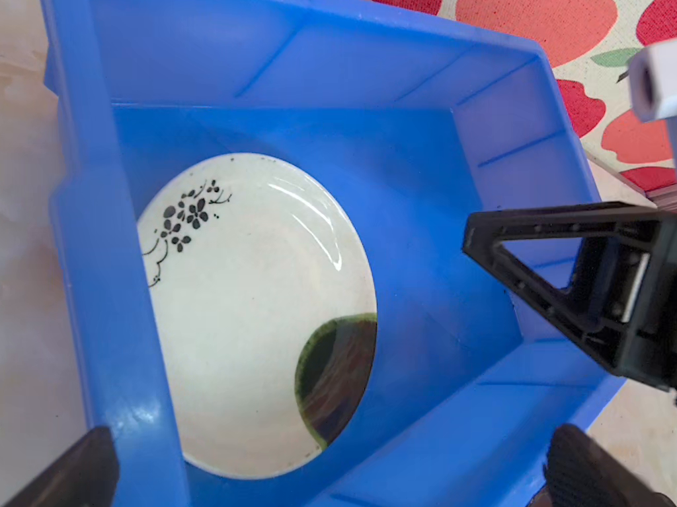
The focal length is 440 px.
1. A puck slides from the blue plastic bin at pixel (205, 61) horizontally toward the left border of the image. Will it go over the image's central vertical line? Answer in JSON.
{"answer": "no"}
2. Which side edge of the frame is the blue plastic bin at pixel (205, 61) farthest from: right or left? Answer in JSON.
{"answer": "right"}
